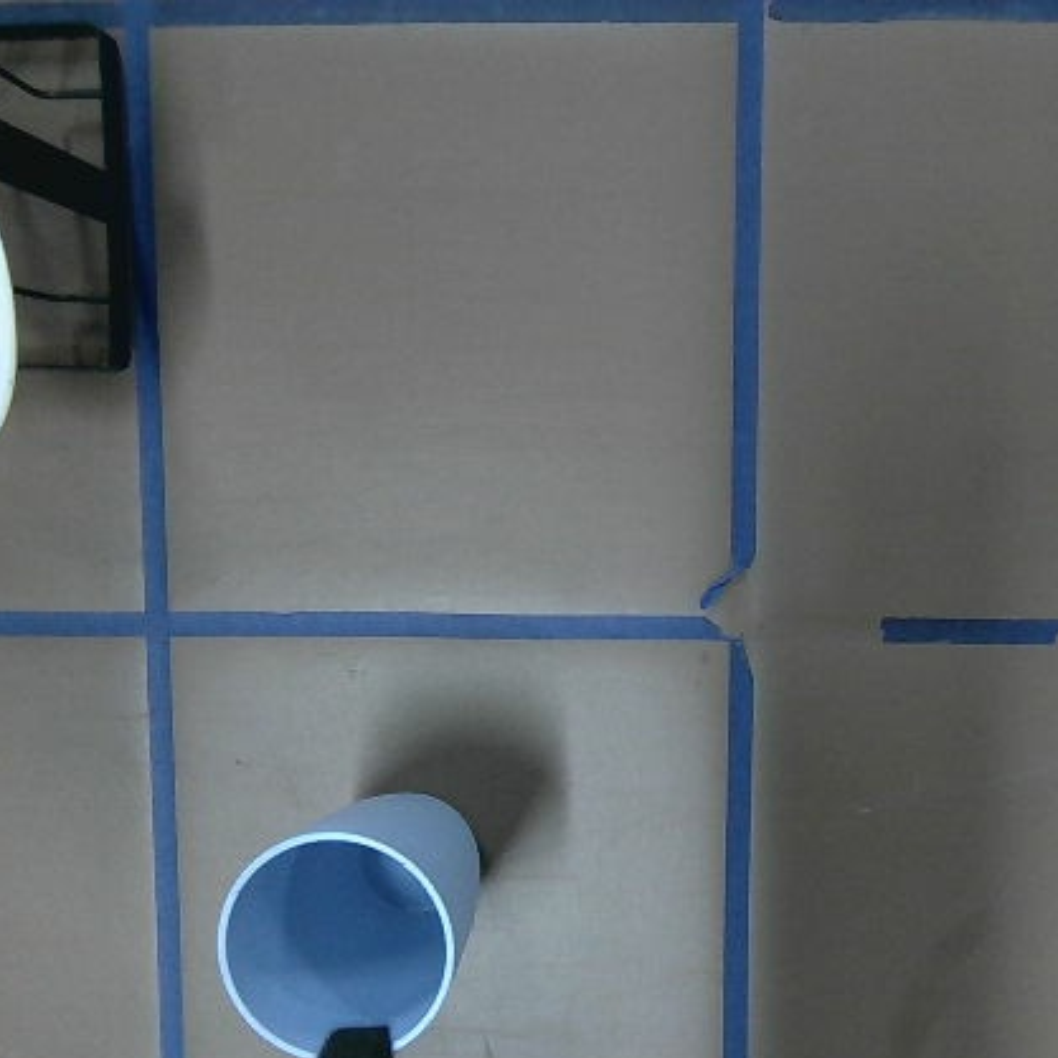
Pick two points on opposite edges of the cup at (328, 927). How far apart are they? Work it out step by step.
Real size ≈ 8.2 cm
Edges: (219, 927), (470, 927)
Apparent size = 470 - 219 = 251 px
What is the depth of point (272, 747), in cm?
48.7
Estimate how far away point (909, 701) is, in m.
0.475
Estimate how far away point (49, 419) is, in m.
0.476
